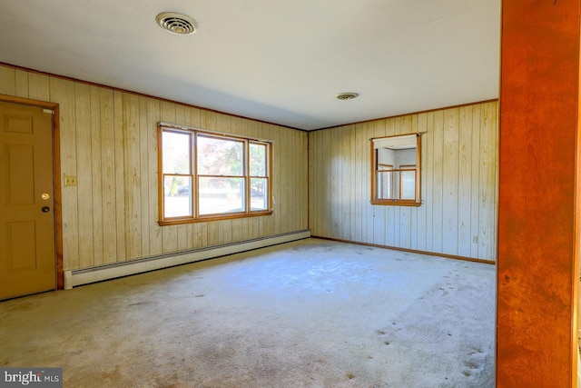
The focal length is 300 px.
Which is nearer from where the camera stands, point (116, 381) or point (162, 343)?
point (116, 381)

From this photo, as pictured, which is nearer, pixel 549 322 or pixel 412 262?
pixel 549 322

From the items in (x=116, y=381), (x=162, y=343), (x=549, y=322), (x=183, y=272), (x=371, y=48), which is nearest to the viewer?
(x=549, y=322)

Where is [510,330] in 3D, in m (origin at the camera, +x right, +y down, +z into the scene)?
(0.92, 0.57, 1.25)

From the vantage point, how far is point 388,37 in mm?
2594

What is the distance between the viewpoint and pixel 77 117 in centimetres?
355

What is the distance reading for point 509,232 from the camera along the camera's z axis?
4.10 feet

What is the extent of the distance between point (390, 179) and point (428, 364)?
8004 millimetres

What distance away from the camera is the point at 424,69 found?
327cm

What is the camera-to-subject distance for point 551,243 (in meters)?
1.18

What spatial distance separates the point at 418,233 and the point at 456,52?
3.17m

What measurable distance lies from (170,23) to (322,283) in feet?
9.97

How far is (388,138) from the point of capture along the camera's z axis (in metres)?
5.48

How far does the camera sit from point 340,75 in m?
3.46

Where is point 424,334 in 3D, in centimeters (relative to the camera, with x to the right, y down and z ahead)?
(106, 112, 236)

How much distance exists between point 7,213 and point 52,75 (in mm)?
1576

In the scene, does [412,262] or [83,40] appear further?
[412,262]

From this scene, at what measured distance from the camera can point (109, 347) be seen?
217cm

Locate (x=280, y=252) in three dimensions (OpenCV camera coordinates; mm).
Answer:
(-187, 1039, 5324)

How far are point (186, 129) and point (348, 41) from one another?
2.88 m

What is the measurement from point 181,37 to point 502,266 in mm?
2790

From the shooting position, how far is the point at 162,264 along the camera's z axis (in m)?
4.29

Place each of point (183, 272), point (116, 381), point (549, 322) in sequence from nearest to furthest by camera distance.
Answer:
point (549, 322) < point (116, 381) < point (183, 272)
